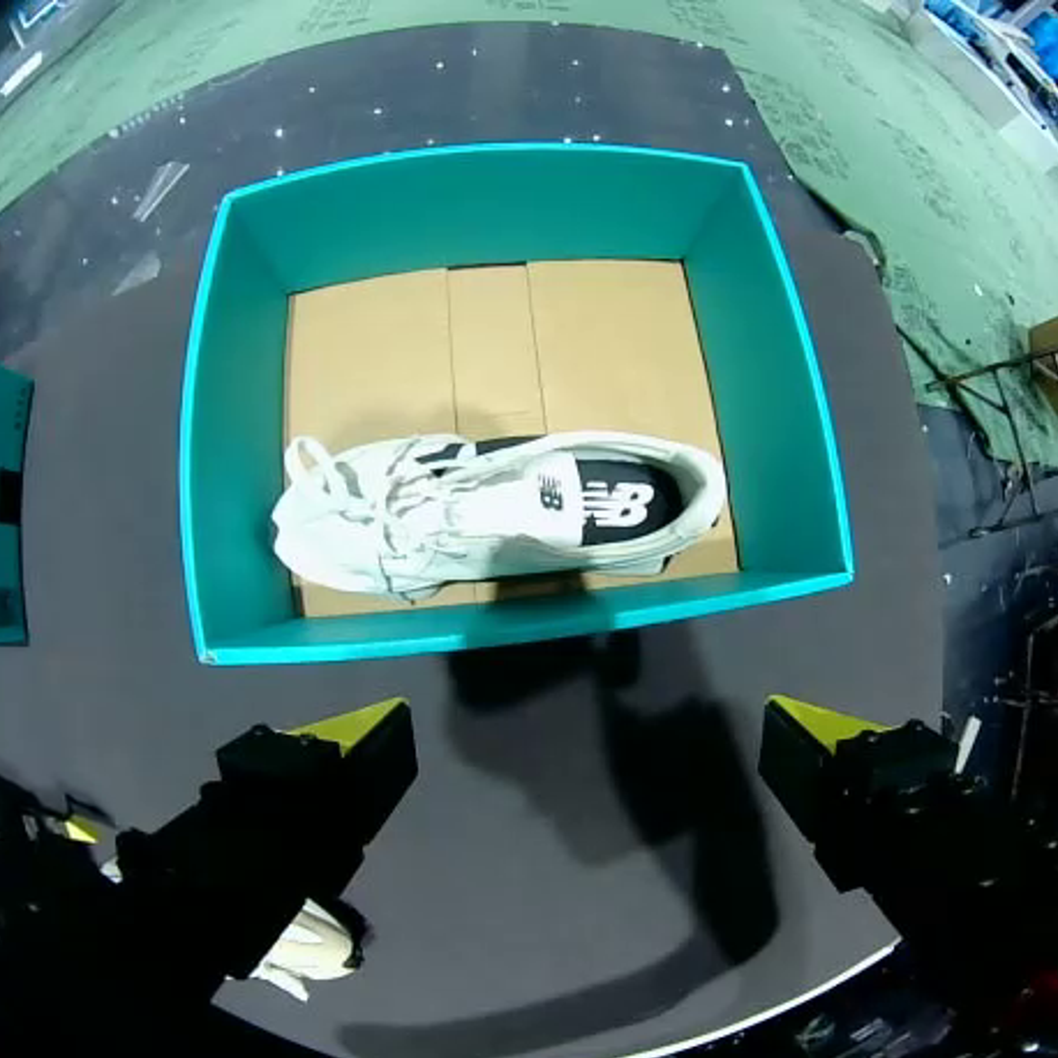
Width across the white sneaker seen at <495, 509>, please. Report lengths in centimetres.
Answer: 7.4 cm
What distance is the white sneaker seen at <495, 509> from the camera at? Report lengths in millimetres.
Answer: 262 mm
